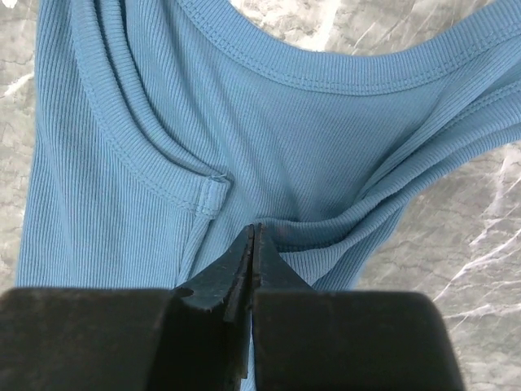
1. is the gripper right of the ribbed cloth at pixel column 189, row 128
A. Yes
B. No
A
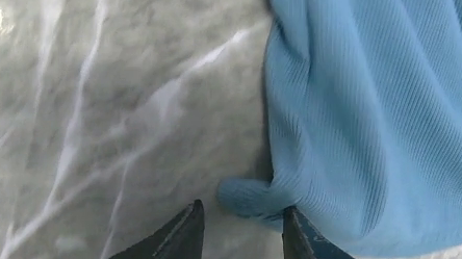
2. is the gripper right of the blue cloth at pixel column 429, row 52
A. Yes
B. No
B
